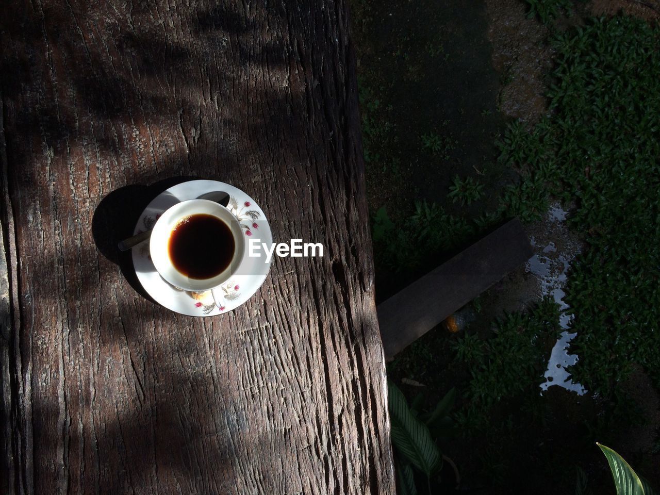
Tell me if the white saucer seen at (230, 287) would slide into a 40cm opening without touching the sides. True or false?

true

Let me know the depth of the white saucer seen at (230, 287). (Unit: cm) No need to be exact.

68cm

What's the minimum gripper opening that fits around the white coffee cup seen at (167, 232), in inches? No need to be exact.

4in

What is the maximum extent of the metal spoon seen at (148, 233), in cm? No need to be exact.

13cm

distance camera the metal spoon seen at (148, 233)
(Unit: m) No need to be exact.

0.65m

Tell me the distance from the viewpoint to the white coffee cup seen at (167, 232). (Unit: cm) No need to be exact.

66cm

